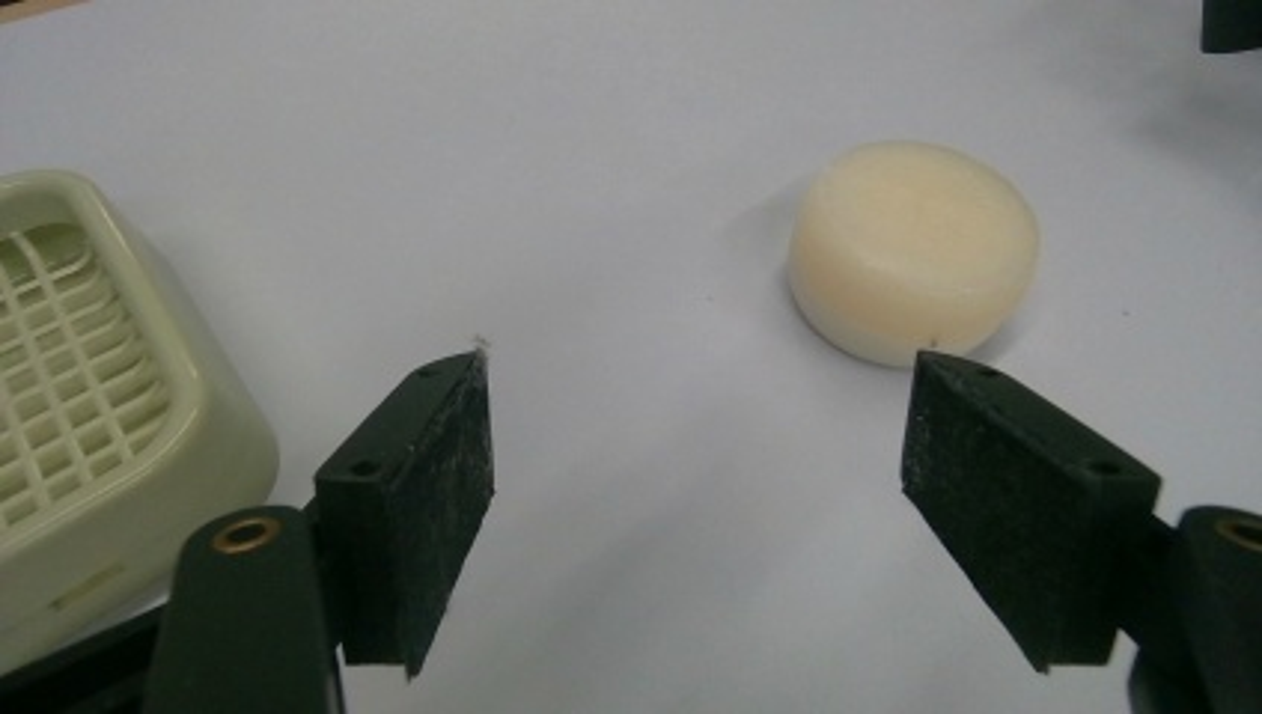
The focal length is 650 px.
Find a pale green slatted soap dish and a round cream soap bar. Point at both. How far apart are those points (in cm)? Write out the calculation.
Pale green slatted soap dish: pixel (90, 415), depth ≈ 16.1 cm
Round cream soap bar: pixel (909, 251), depth ≈ 16.9 cm
Offset in the image plane ≈ 21.3 cm
Depth offset = 16.9 − 16.1 = 0.8 cm
Straight-line distance = √(offset in the image plane² + depth offset²) = √(21.3² + 0.8²) = 21.3 cm
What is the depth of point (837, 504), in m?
0.165
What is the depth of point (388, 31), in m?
0.288
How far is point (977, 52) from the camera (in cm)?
28.5
